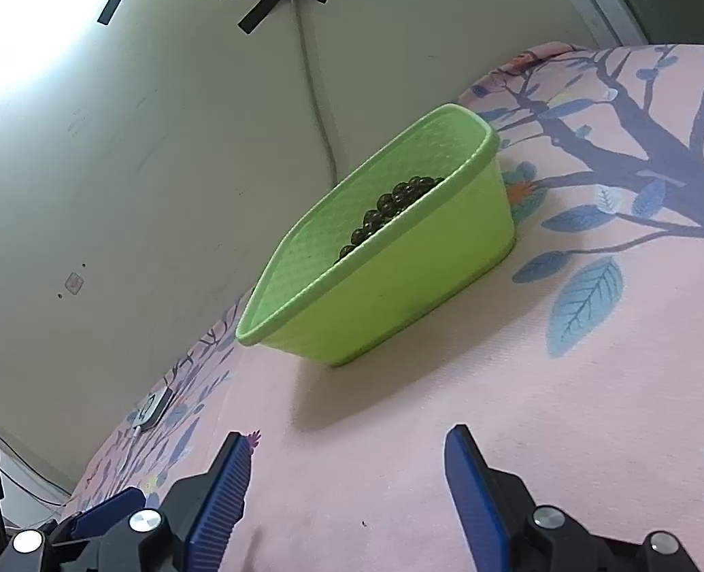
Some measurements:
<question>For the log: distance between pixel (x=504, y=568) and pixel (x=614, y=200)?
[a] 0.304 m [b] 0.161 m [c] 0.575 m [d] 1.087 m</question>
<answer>b</answer>
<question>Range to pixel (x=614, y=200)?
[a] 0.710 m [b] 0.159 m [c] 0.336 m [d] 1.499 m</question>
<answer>b</answer>
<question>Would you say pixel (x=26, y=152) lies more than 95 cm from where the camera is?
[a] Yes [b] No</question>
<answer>b</answer>
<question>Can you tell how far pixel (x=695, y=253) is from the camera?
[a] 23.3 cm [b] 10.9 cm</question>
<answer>b</answer>
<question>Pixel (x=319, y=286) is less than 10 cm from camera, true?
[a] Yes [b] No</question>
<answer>b</answer>
